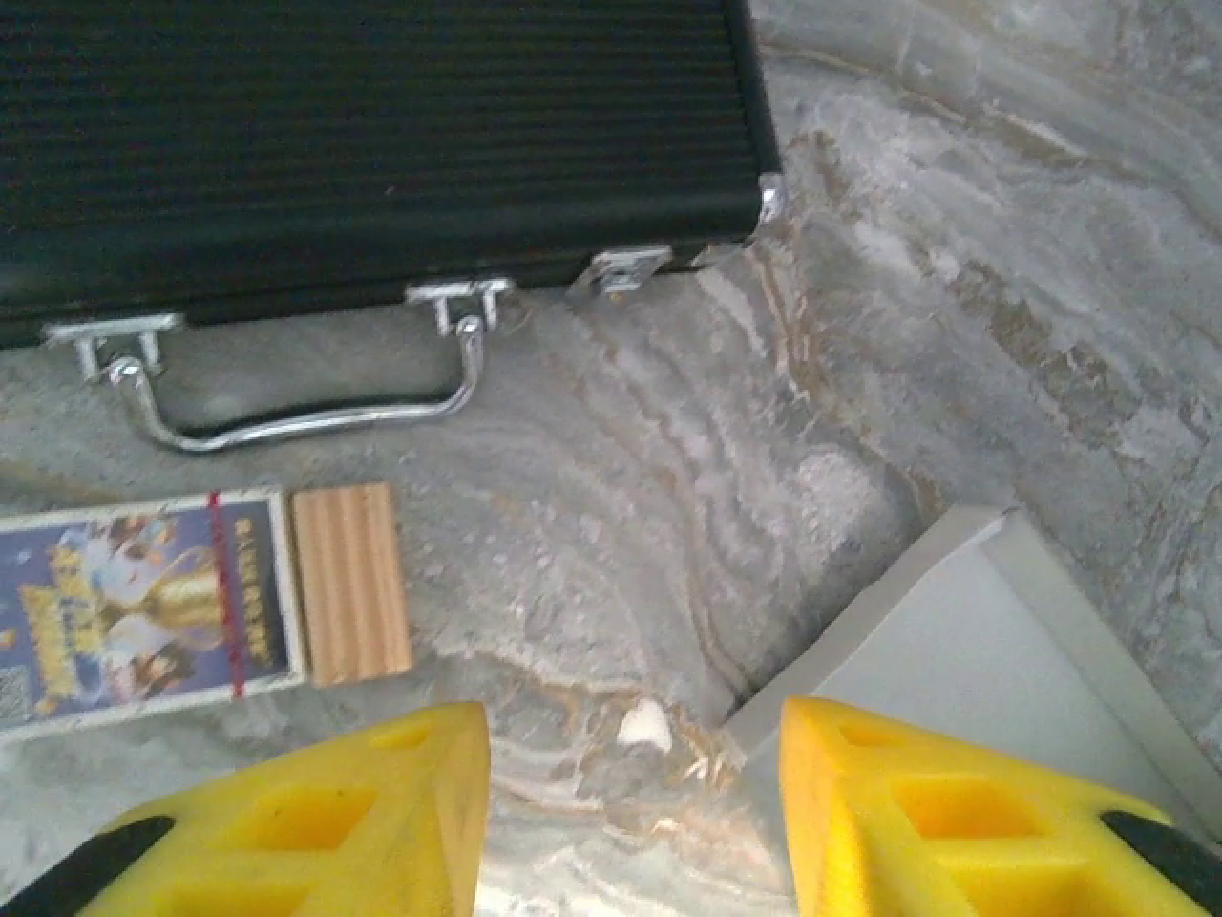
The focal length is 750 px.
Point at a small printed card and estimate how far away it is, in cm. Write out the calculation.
Position in the image: (142, 610)
Edges: (126, 504), (154, 711)
Apparent size = sqrt((154 - 126)**2 + (711 - 504)**2) = 209 px
True size ~ 5.9 cm
Depth = focal length * true size / apparent size = 750 * 5.9 / 209 = 21.2 cm
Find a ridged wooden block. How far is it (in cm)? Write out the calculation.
Position in the image: (354, 597)
Edges: (339, 487), (364, 678)
Apparent size = sqrt((364 - 339)**2 + (678 - 487)**2) = 193 px
True size ~ 6.0 cm
Depth = focal length * true size / apparent size = 750 * 6.0 / 193 = 23.3 cm
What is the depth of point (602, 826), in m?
0.27
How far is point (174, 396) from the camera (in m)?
0.23
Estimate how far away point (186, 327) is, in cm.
21.1
